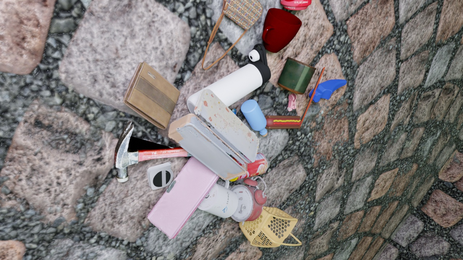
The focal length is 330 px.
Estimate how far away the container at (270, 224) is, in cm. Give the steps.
Edge pixels: (238, 224), (296, 223)
Real span across the line of sight ~ 19.6 cm
Apparent span = sqrt((296 - 238)**2 + (224 - 223)**2) = 58 px
Distance = focal length * real span / apparent span = 330 * 19.6 / 58 = 111.5 cm
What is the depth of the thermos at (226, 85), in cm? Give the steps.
Edge pixels: (190, 112), (266, 53)
Real span across the line of sight ~ 23.3 cm
Apparent span = sqrt((266 - 190)**2 + (112 - 53)**2) = 96 px
Distance = focal length * real span / apparent span = 330 * 23.3 / 96 = 80.1 cm
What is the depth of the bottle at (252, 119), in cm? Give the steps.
Edge pixels: (245, 101), (266, 135)
Real span across the line of sight ~ 11.2 cm
Apparent span = sqrt((266 - 245)**2 + (135 - 101)**2) = 40 px
Distance = focal length * real span / apparent span = 330 * 11.2 / 40 = 92.4 cm
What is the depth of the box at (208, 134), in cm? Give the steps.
Edge pixels: (181, 117), (245, 173)
Real span across the line of sight ~ 19.6 cm
Apparent span = sqrt((245 - 181)**2 + (173 - 117)**2) = 85 px
Distance = focal length * real span / apparent span = 330 * 19.6 / 85 = 76.1 cm
